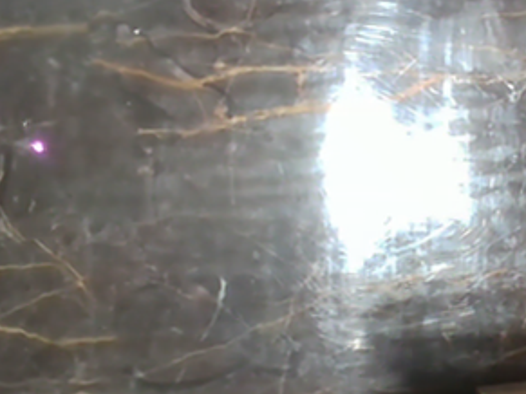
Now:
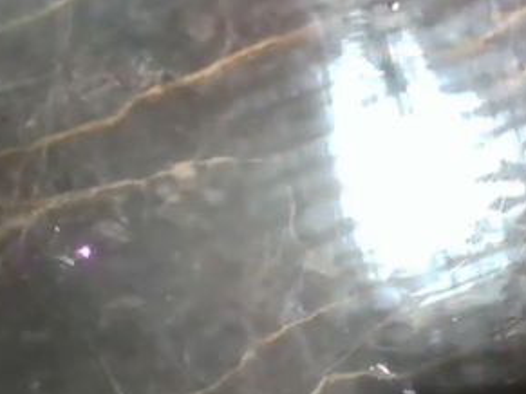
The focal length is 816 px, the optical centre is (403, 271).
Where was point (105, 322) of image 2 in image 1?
out of view
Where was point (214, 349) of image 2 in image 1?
out of view
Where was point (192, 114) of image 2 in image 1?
out of view
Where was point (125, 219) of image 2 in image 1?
out of view
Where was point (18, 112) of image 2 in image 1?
out of view
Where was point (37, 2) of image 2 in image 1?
out of view
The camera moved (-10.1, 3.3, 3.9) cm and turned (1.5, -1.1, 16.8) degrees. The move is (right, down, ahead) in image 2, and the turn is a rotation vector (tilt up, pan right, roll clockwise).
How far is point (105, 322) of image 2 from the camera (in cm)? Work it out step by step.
Same point in image 1: out of view, so can't triangulate
Estimated depth: about 24.3 cm
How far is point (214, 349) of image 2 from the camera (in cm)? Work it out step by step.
Same point in image 1: out of view, so can't triangulate
Estimated depth: about 24.3 cm
